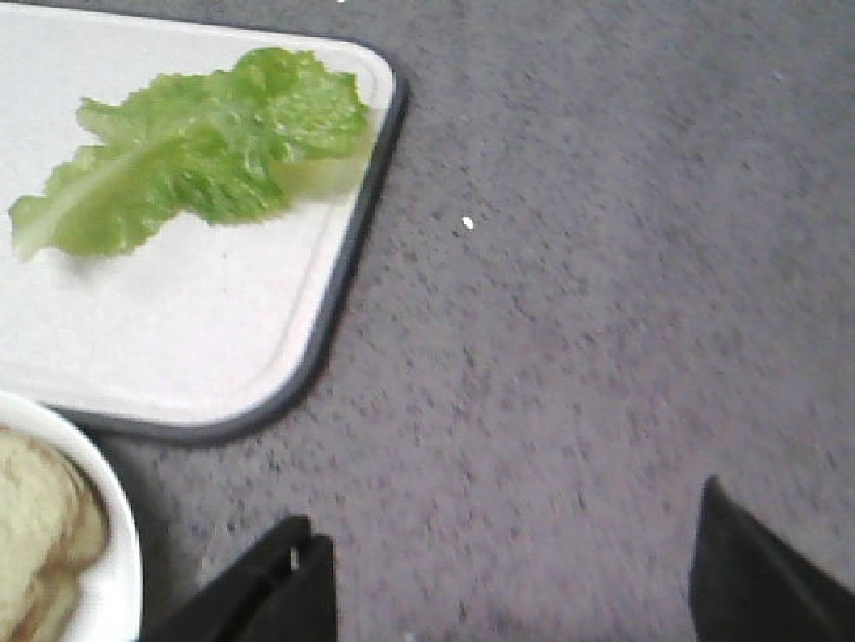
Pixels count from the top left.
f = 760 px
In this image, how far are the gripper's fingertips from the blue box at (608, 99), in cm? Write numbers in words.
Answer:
Not in this picture.
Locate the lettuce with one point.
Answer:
(186, 148)
